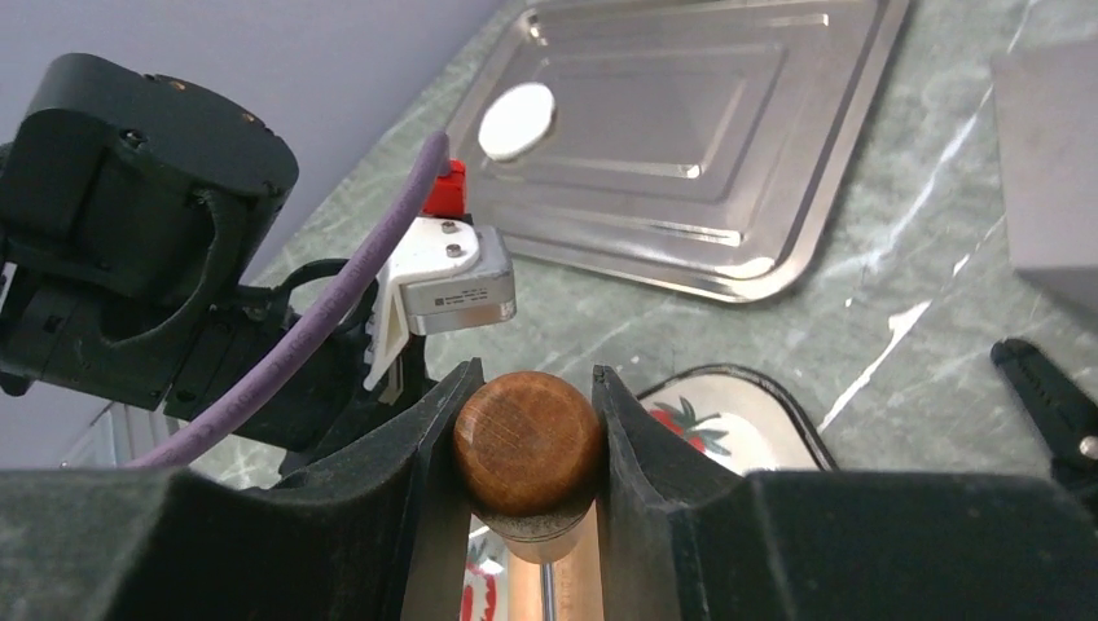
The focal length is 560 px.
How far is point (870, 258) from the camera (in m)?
0.287
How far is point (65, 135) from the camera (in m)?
0.151
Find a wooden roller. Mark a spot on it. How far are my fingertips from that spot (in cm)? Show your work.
Where the fingertips would meet: pixel (537, 378), depth: about 14.9 cm
Wooden roller: pixel (527, 430), depth: about 9.7 cm
Forward = object depth - fingertip depth = 9.7 - 14.9 = -5.2 cm
Right of the fingertips: about 0.0 cm
Down from the fingertips: about 0.2 cm
Distance = sqrt(forward^2 + right^2 + down^2) = sqrt((-5.2)^2 + 0.0^2 + 0.2^2) = 5.2 cm
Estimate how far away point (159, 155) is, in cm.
15.8
